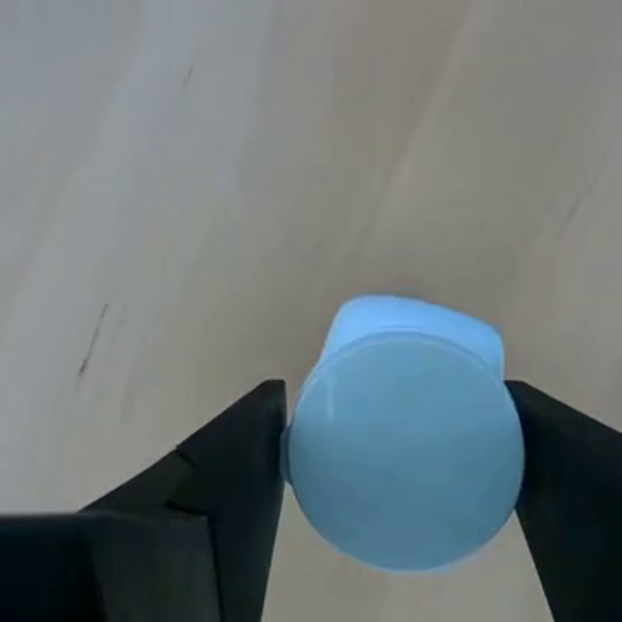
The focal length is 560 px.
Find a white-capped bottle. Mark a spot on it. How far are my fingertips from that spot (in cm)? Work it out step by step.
Where the fingertips would meet: at (395, 414), depth ≈ 11.0 cm
White-capped bottle: at (403, 431), depth ≈ 9.3 cm
Forward = object depth - fingertip depth = 9.3 - 11.0 = -1.7 cm
Right of the fingertips ≈ 0.0 cm
Down from the fingertips ≈ 0.0 cm
Distance = √(forward² + right² + down²) = √((-1.7)² + 0.0² + 0.0²) = 1.7 cm
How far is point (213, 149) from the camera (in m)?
0.177
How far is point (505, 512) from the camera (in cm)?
9.3
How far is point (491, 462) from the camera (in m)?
0.093
